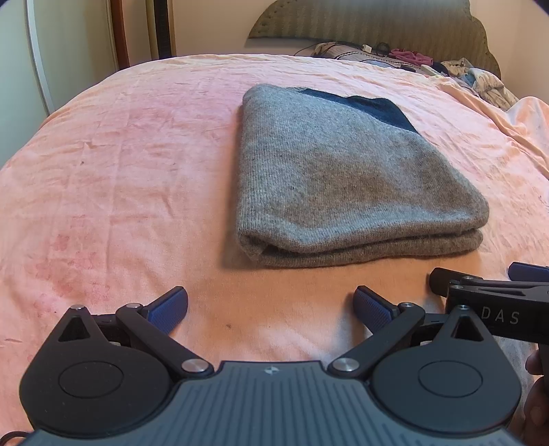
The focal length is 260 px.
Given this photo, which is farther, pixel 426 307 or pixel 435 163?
pixel 435 163

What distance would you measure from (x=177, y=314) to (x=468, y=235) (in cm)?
21.1

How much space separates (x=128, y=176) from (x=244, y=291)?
16.2cm

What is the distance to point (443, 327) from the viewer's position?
0.232ft

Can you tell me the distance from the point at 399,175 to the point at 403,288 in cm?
9.4

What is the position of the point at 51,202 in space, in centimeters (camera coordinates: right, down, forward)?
(-22.2, -2.7, 18.9)

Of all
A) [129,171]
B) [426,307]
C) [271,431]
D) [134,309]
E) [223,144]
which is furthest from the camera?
[223,144]

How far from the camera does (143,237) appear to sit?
0.167m

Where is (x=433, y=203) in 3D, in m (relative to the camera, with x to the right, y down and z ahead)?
(0.129, -0.020, 0.173)

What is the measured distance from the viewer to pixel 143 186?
0.203 metres

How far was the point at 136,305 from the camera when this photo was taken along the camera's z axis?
95 millimetres

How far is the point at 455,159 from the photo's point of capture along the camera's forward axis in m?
0.273

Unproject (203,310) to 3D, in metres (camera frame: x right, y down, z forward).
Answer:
(-0.038, 0.046, 0.136)

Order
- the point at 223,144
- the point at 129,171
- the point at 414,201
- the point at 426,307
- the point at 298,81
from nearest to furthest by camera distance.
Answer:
1. the point at 426,307
2. the point at 414,201
3. the point at 129,171
4. the point at 223,144
5. the point at 298,81

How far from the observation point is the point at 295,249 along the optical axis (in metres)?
0.143

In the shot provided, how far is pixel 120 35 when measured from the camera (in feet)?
3.072

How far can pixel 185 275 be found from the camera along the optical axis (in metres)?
0.150

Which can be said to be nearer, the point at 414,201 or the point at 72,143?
the point at 414,201

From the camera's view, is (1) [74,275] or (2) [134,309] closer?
(2) [134,309]

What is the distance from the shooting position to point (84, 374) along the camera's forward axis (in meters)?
0.046

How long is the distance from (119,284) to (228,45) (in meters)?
1.447

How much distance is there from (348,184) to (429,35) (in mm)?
1783

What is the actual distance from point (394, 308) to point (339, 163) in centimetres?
11.7
